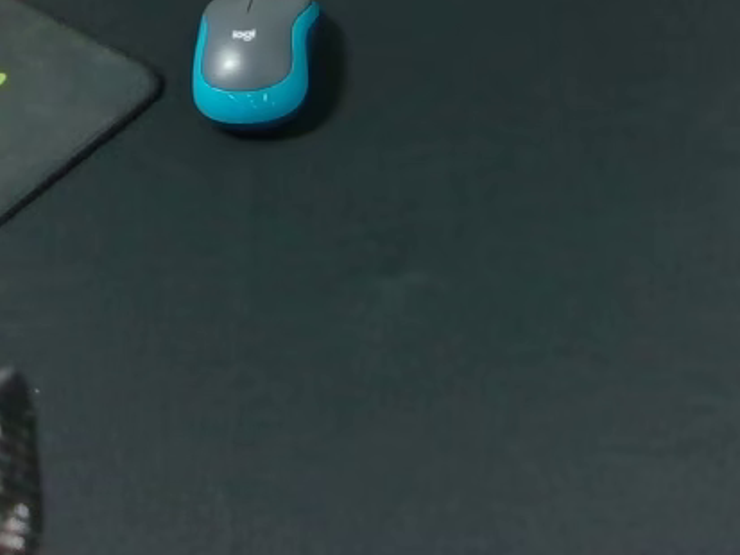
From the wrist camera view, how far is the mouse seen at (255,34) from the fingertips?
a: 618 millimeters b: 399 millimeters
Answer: b
